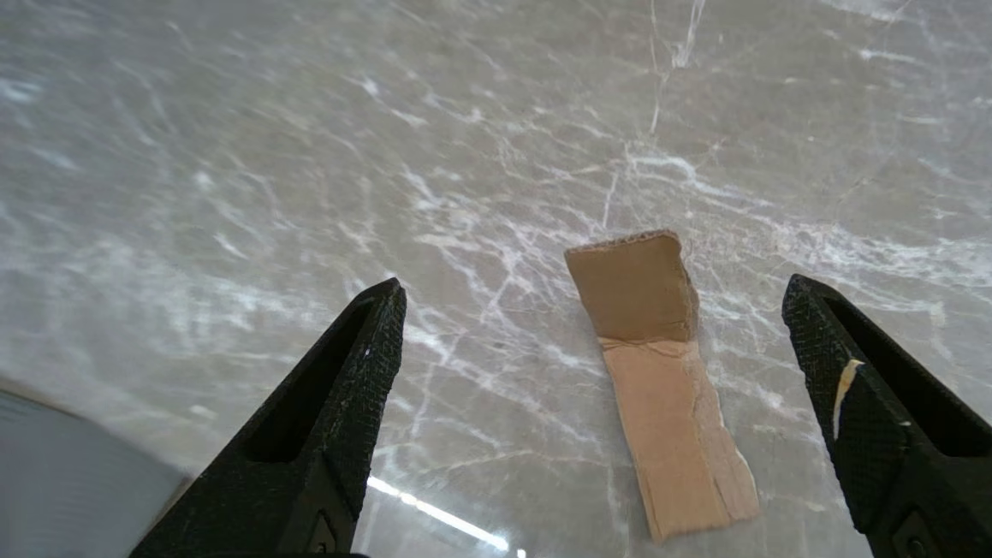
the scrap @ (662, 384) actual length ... 11.4 centimetres
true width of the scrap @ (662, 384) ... 4.0 centimetres
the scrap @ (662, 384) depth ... 23.4 centimetres
